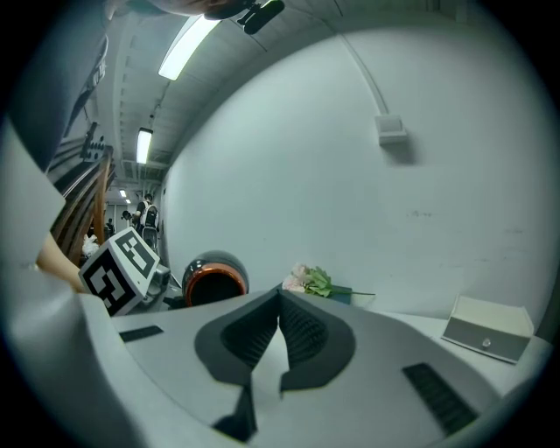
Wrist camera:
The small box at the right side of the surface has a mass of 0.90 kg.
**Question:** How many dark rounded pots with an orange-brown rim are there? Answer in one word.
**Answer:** One

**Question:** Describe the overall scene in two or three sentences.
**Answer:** A fisheye view from a gripper looks across a white surface toward a plain, pale wall. A dark rounded pot with an orange-brown rim, some artificial-looking flowers and a small box rest near the wall. On the left, a long room with ceiling lights stretches away, with a person in the background.

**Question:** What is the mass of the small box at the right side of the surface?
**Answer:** The small box has a mass of 0.90 kg.

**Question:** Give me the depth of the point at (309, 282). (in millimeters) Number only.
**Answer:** 356

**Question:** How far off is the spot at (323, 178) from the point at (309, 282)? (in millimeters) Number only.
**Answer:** 344

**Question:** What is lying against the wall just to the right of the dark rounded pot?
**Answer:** Pink flowers with green leaves

